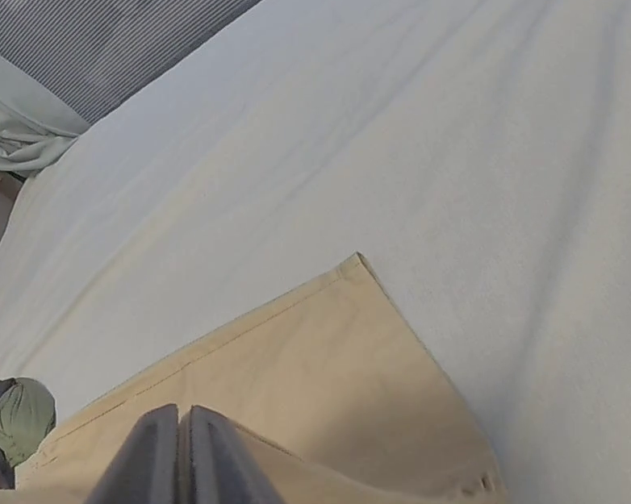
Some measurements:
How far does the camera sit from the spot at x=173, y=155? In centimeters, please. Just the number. 68.0
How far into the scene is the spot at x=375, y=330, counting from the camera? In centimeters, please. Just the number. 34.0
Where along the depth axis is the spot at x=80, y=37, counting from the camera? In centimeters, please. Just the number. 99.3
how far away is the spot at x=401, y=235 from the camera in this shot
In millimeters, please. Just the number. 373
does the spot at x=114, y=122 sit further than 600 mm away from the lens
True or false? True.
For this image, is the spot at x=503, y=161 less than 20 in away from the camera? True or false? True.
